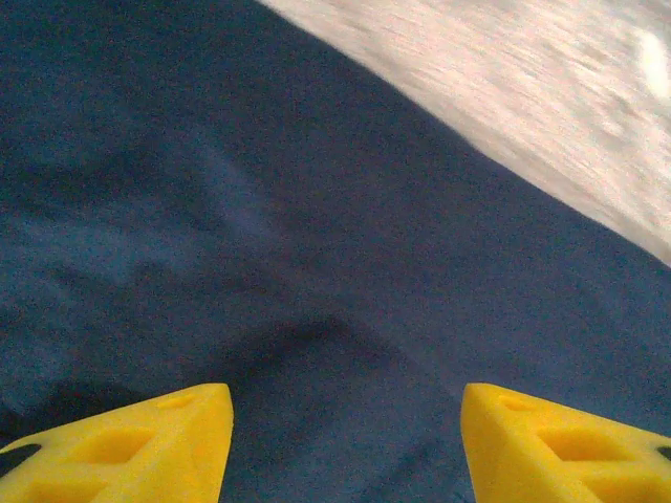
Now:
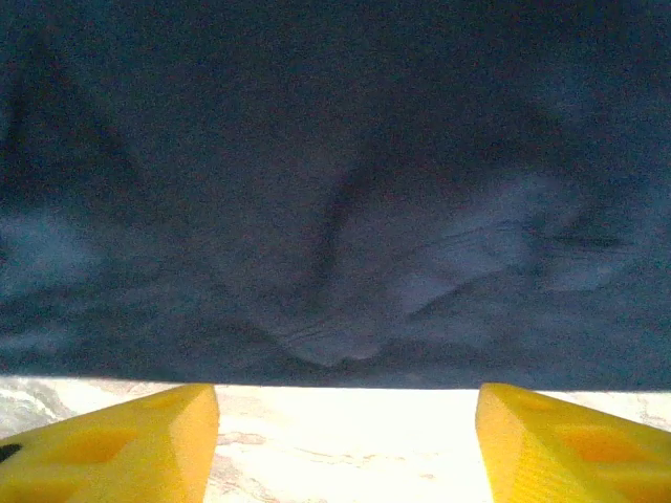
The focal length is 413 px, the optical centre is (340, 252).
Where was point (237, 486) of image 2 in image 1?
out of view
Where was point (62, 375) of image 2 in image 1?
out of view
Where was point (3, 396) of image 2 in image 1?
out of view
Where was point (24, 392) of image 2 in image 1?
out of view
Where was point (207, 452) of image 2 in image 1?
on the gripper
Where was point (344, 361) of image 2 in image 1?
out of view
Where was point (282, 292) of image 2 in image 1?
out of view
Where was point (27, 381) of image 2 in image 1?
out of view
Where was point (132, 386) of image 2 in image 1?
out of view
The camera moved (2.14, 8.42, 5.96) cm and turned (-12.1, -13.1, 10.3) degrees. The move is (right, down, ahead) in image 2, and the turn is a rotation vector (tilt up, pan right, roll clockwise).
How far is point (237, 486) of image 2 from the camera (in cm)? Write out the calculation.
Same point in image 1: out of view, so can't triangulate
Depth by eye ≈ 20.3 cm
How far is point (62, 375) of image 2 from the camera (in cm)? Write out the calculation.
Same point in image 1: out of view, so can't triangulate
Depth by eye ≈ 15.8 cm
